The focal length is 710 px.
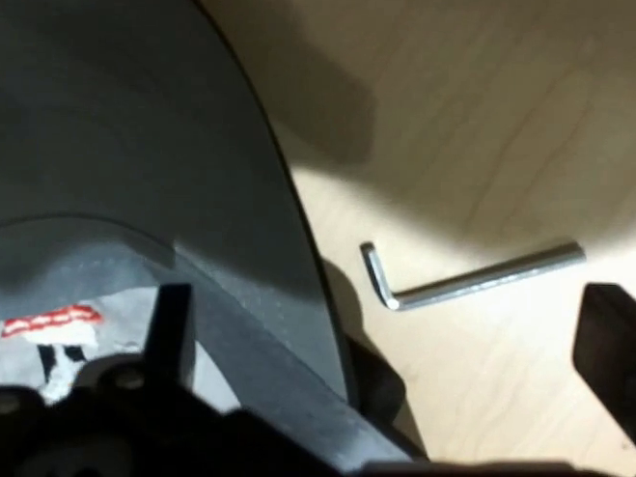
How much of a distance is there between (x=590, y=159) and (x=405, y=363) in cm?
7.9

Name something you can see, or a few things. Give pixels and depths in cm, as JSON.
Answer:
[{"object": "black hat", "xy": [41, 104], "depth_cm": 17.0}]

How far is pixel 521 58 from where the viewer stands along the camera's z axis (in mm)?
189

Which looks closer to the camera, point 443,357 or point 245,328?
point 245,328

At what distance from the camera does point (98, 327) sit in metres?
0.213

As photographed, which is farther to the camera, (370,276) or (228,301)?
(370,276)

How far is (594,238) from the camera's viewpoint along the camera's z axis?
8.15 inches

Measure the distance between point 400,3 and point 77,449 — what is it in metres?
0.133

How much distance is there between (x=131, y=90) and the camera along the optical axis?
16.9 cm

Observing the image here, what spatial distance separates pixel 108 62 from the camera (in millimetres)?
167

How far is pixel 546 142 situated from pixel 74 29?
0.125 meters

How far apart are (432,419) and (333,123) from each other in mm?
100

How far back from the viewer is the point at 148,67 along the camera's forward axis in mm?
168

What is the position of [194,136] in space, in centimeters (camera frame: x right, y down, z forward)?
(-3.0, -2.5, 17.1)

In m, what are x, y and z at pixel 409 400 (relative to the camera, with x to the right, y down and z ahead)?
(0.028, 0.051, 0.225)

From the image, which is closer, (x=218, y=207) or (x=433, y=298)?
(x=218, y=207)

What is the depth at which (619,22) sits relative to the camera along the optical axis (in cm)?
18.6

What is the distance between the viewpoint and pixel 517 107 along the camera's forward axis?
19.3 cm
